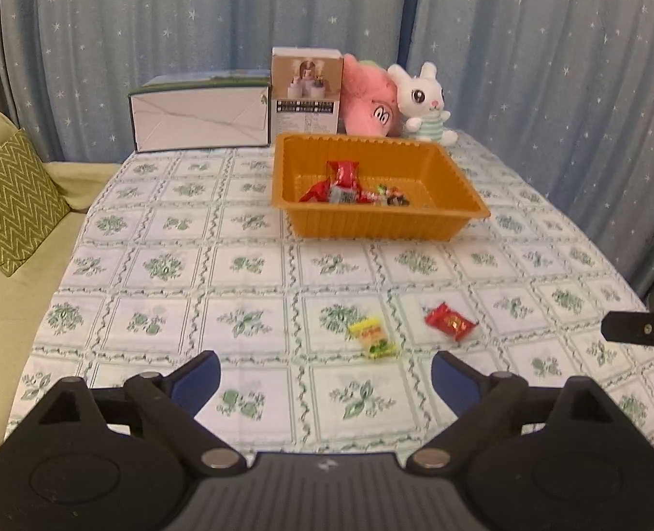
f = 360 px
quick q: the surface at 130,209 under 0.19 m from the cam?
no
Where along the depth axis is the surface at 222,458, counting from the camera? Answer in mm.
I'd estimate 59 mm.
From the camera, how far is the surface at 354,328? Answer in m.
The depth is 0.338 m.
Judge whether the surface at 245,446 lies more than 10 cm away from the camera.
yes
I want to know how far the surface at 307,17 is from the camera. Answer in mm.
About 771 mm from the camera.
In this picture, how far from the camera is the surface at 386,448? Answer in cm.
It's about 25.3 cm away.
